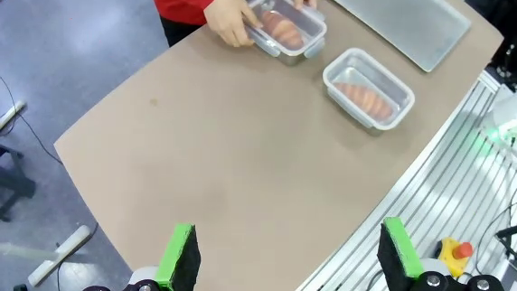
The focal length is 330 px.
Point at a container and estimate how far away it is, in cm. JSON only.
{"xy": [354, 74], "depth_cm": 75.8}
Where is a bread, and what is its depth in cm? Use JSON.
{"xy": [277, 25], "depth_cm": 75.0}
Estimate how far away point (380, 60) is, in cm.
78.7
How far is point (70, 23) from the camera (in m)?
1.881
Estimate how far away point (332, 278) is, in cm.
71.3
